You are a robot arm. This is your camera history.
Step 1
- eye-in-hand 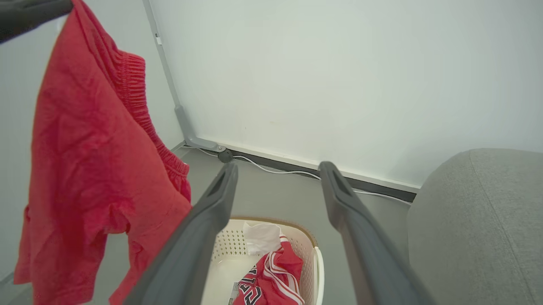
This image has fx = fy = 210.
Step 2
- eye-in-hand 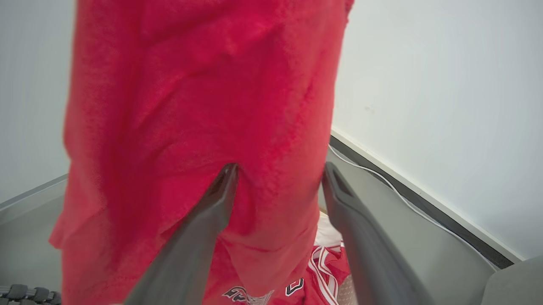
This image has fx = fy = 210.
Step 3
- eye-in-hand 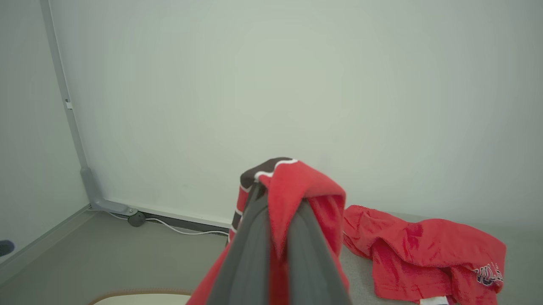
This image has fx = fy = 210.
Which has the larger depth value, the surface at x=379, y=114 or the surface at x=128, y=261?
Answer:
The surface at x=128, y=261, I'd say.
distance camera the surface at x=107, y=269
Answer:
About 60.0 cm.
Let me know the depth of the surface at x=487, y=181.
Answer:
Close to 53.6 cm.
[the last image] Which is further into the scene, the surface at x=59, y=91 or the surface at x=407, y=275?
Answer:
I think the surface at x=59, y=91.
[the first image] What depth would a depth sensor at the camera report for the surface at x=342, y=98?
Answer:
Approximately 56.7 cm.
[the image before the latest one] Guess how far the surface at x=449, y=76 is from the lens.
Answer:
43.2 cm from the camera.
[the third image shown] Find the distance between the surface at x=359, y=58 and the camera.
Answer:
The camera is 48.6 cm from the surface at x=359, y=58.
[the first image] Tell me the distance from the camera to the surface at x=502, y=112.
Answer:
Somewhere near 43.8 cm.
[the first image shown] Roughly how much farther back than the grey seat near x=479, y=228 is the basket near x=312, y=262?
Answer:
About 14.3 cm further away.
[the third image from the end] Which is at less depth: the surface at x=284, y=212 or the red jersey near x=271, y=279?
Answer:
The red jersey near x=271, y=279.
